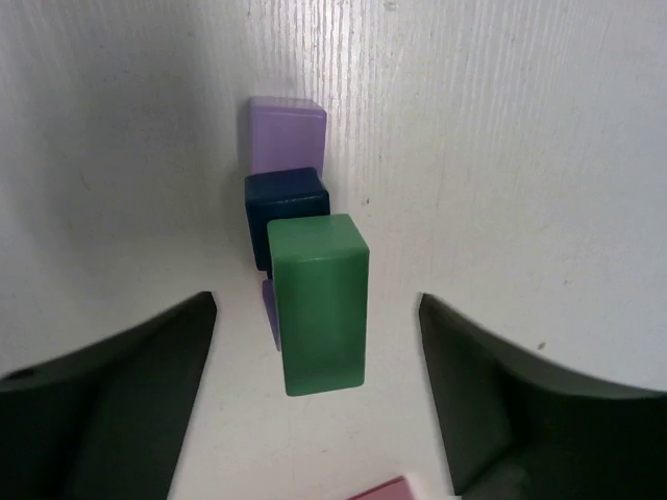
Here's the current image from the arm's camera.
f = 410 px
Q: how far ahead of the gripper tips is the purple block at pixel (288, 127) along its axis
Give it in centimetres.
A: 6 centimetres
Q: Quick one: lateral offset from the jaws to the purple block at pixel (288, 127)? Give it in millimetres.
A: 12 millimetres left
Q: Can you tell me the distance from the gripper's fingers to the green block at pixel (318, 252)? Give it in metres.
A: 0.03 metres
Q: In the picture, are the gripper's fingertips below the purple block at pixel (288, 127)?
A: yes
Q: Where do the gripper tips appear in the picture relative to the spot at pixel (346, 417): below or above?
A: above
